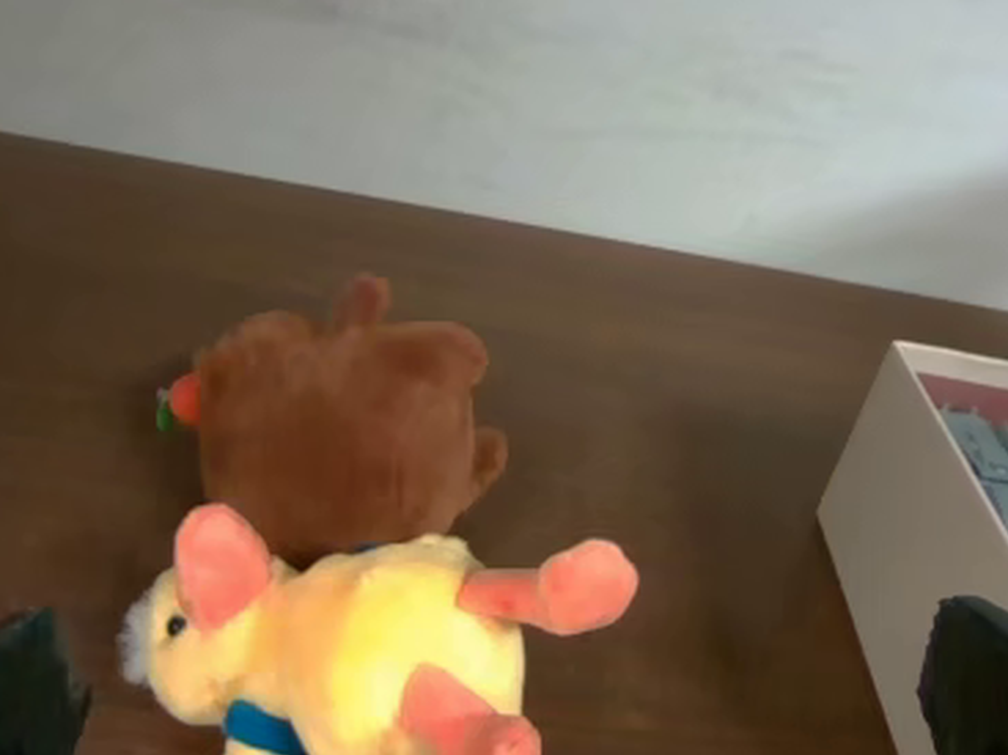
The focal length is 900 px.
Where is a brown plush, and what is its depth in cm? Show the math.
Pixel: (347, 451)
Edge pixels: (205, 479), (482, 372)
Size in pixels = sqrt((482 - 205)^2 + (479 - 372)^2) = 297 px
Real size: about 10.1 cm
Depth = focal length * real size / size in pixels = 900 * 10.1 / 297 = 30.6 cm
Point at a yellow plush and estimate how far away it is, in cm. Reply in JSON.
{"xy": [352, 660], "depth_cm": 21.9}
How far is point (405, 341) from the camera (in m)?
0.308
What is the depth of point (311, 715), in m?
0.221
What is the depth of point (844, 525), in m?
0.372
